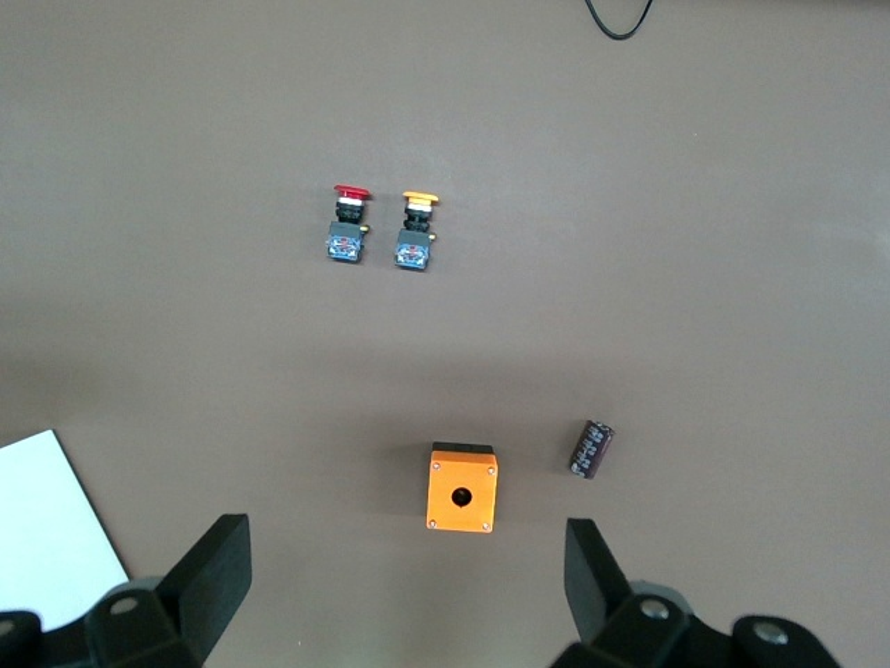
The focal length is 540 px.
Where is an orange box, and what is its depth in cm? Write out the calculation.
Position in the image: (462, 469)
Endpoints: (459, 531), (465, 445)
Size in the image = sqrt((465 - 459)^2 + (531 - 445)^2) = 86 px
Actual size: about 9.4 cm
Distance from the camera = focal length * actual size / size in the image = 540 * 9.4 / 86 = 59.0 cm
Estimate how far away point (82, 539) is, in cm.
61.2
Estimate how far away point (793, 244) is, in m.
0.598
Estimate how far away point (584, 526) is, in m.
0.138
